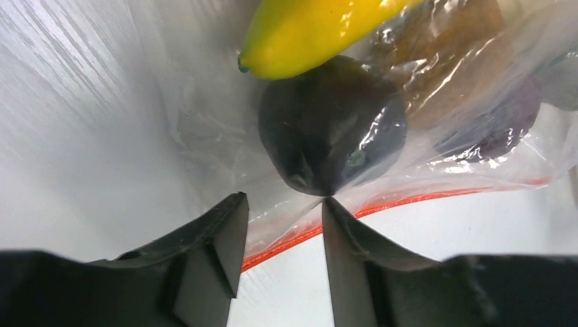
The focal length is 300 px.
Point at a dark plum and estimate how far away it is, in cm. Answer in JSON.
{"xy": [334, 125], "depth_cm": 11.0}
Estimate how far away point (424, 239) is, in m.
0.268
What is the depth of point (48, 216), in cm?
14.1
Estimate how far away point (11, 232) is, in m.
0.138
